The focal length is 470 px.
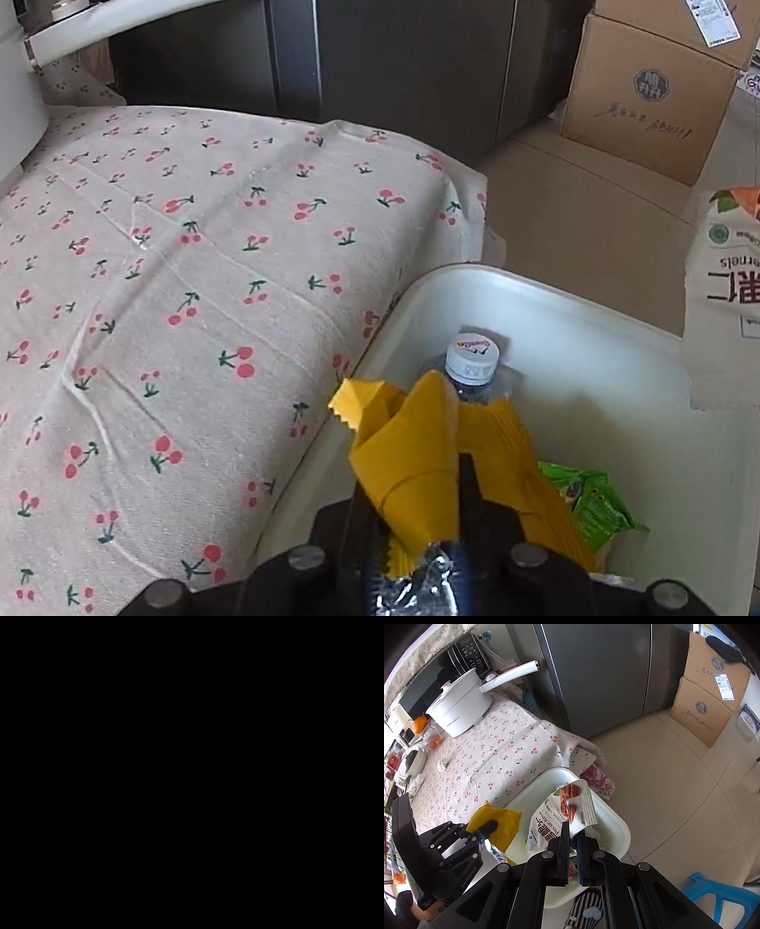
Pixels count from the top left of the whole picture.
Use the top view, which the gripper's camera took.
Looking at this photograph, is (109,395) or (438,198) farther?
(438,198)

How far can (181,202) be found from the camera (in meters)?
0.238

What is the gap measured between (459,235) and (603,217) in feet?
1.913

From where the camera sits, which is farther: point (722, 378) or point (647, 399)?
point (647, 399)

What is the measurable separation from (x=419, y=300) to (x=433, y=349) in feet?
0.136

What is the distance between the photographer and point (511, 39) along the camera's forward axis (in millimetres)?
636

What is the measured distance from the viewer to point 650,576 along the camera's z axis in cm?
22.0

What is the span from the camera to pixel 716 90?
2.136 feet

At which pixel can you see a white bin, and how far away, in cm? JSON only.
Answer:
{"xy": [724, 481], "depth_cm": 19.2}

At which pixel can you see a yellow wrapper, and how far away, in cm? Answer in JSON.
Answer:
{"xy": [410, 451], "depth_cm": 9.6}

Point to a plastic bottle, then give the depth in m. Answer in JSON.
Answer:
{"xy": [474, 367], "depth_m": 0.267}

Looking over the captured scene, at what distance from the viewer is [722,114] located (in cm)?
67.5

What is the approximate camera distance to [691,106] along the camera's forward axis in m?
0.706

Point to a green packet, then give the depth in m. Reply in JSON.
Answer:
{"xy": [595, 503], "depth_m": 0.243}

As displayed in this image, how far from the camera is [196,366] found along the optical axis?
6.57 inches

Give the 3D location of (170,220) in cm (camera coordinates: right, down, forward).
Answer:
(-11.1, -4.8, 22.7)

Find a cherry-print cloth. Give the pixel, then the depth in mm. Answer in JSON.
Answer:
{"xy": [134, 330], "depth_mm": 178}

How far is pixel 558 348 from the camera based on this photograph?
0.888ft

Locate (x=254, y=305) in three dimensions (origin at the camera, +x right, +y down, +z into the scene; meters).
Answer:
(-0.051, -0.001, 0.185)

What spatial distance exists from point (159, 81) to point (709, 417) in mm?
755

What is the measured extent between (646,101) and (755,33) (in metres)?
0.291

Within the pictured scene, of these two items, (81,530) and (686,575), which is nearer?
(81,530)
